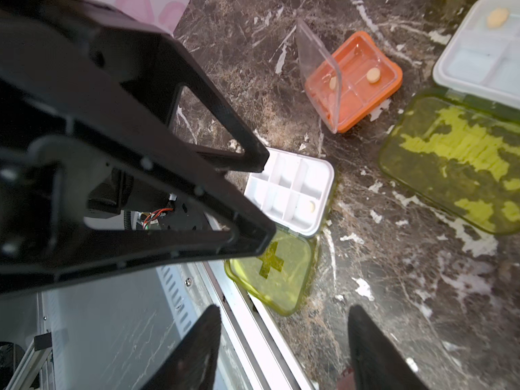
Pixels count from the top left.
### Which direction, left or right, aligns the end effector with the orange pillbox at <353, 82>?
Right.

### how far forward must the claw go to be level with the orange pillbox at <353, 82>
164 mm.

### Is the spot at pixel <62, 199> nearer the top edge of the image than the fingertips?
Yes.

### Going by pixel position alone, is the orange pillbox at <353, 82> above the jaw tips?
Yes.

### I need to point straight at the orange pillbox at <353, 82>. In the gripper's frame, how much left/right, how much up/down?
Right by 63 mm, then up by 76 mm.

